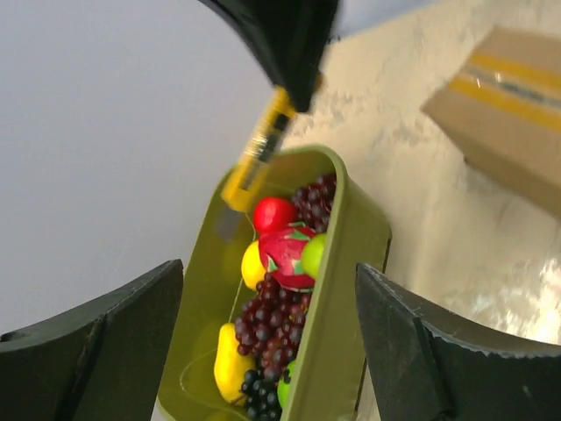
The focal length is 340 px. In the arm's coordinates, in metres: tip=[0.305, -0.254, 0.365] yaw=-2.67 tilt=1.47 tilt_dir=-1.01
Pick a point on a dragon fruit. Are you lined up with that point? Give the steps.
Dragon fruit: at (281, 247)
Spot straight below the gripper: (499, 368)
Gap right in the picture ≈ -0.201 m
Gap up in the picture ≈ 0.173 m
Picture right, in the arm's axes = (cos(yaw), sin(yaw)) = (cos(-2.67), sin(-2.67)) = (-0.891, -0.454)
Picture up, in the arm's axes = (-sin(yaw), cos(yaw)) = (0.454, -0.891)
Move = gap right · picture right + gap up · picture up = -0.201 · (-0.891, -0.454) + 0.173 · (0.454, -0.891) = (0.258, -0.063) m
Goal = tip + move = (0.305, -0.254) + (0.258, -0.063) = (0.563, -0.317) m
Distance to move = √(0.258² + (-0.063)²) = 0.266 m
Lined up (within 0.02 m)? 0.266 ≥ 0.02, so no
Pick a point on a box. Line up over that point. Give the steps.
Box: at (497, 109)
Spot straight below the gripper: (499, 368)
Gap right in the picture ≈ 0.104 m
Gap up in the picture ≈ 0.195 m
Picture right, in the arm's axes = (cos(yaw), sin(yaw)) = (cos(-2.67), sin(-2.67)) = (-0.891, -0.454)
Picture up, in the arm's axes = (-sin(yaw), cos(yaw)) = (0.454, -0.891)
Move = gap right · picture right + gap up · picture up = 0.104 · (-0.891, -0.454) + 0.195 · (0.454, -0.891) = (-0.004, -0.221) m
Goal = tip + move = (0.305, -0.254) + (-0.004, -0.221) = (0.301, -0.475) m
Distance to move = √((-0.004)² + (-0.221)²) = 0.221 m
Lined up to begin with (within 0.02 m)? 0.221 ≥ 0.02, so no
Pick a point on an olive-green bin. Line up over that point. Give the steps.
Olive-green bin: at (330, 361)
Spot straight below the gripper: (499, 368)
Gap right in the picture ≈ -0.140 m
Gap up in the picture ≈ 0.012 m
Picture right, in the arm's axes = (cos(yaw), sin(yaw)) = (cos(-2.67), sin(-2.67)) = (-0.891, -0.454)
Picture up, in the arm's axes = (-sin(yaw), cos(yaw)) = (0.454, -0.891)
Move = gap right · picture right + gap up · picture up = -0.140 · (-0.891, -0.454) + 0.012 · (0.454, -0.891) = (0.130, 0.053) m
Goal = tip + move = (0.305, -0.254) + (0.130, 0.053) = (0.435, -0.201) m
Distance to move = √(0.130² + 0.053²) = 0.140 m
Lined up to begin with (within 0.02 m)? 0.140 ≥ 0.02, so no
